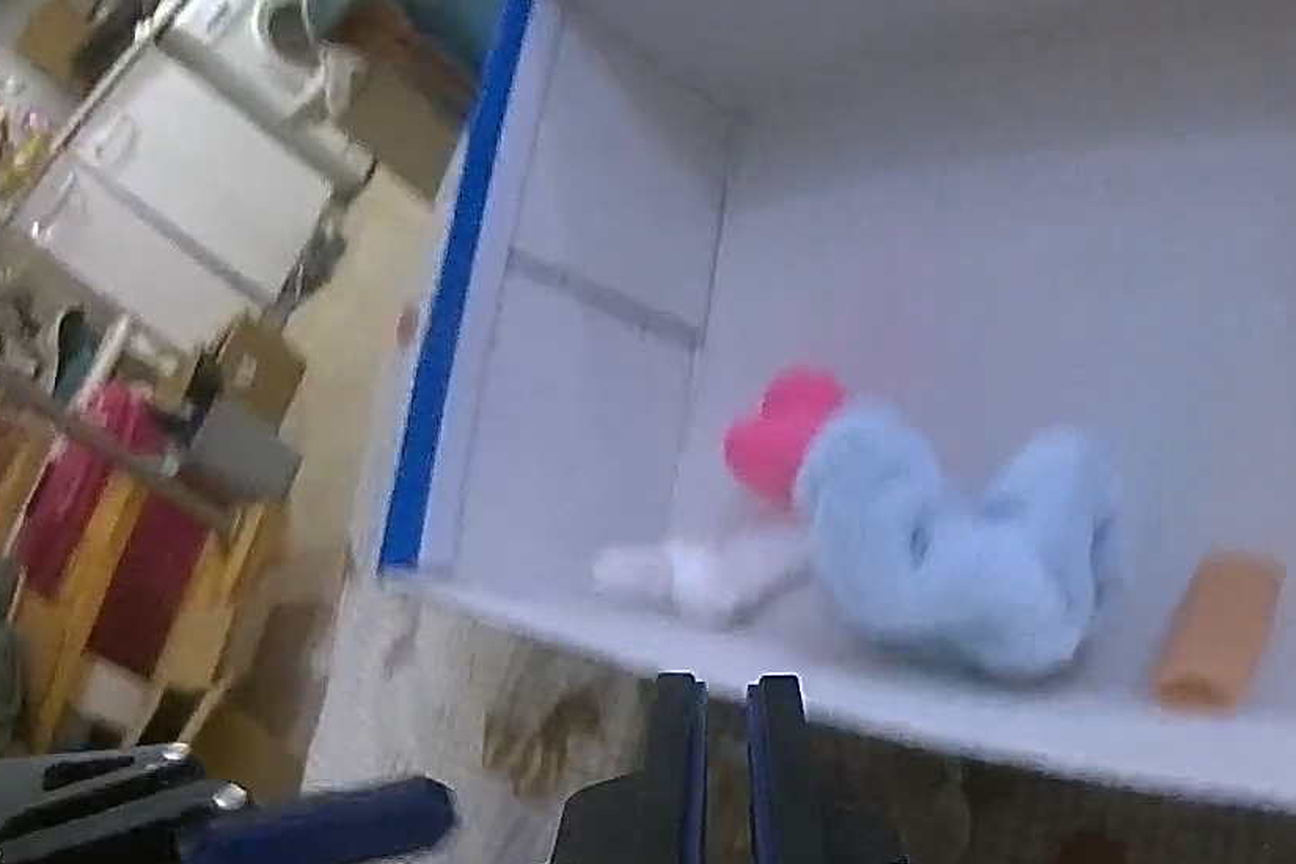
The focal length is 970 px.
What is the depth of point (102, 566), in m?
1.442
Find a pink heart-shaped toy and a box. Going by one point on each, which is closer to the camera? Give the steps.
Pink heart-shaped toy: at (764, 445), depth: about 29.9 cm
Box: at (1226, 63), depth: about 25.2 cm
Compare the depths: 25.2 < 29.9
Answer: box
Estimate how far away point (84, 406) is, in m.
1.988
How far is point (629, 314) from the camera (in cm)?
36.2
